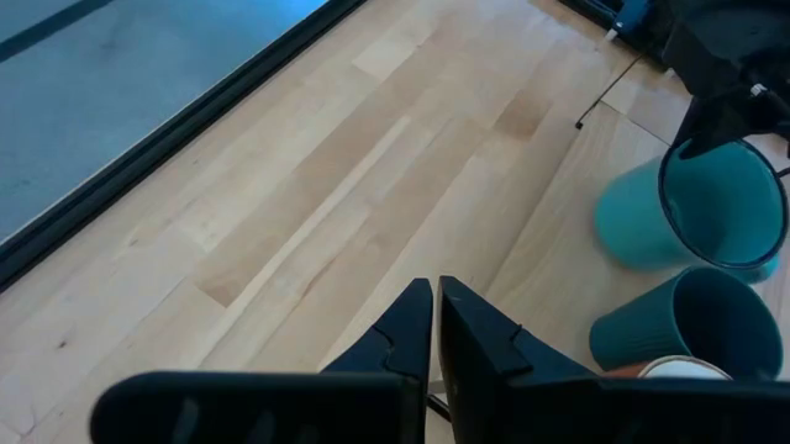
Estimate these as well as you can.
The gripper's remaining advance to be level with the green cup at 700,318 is 17 centimeters.
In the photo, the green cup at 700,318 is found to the right of the gripper.
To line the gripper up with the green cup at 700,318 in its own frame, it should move 22 centimeters right and 12 centimeters down.
